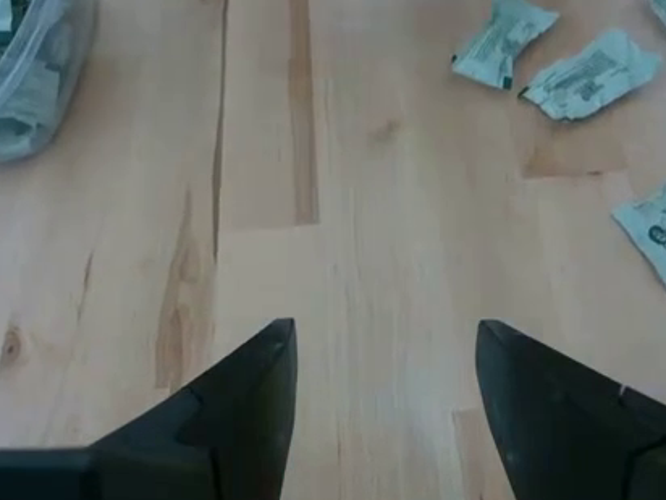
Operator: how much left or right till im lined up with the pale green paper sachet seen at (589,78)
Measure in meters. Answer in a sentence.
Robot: The lateral shift required before the jaws line up with the pale green paper sachet seen at (589,78) is 0.102 metres to the right.
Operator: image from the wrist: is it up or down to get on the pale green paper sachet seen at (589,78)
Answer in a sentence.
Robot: To aim directly at the pale green paper sachet seen at (589,78), the end effector must shift, in its own camera frame, up.
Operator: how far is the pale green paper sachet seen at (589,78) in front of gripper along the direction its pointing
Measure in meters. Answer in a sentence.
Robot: The forward distance from the fingertips along the tool axis to the pale green paper sachet seen at (589,78) is 0.153 metres.
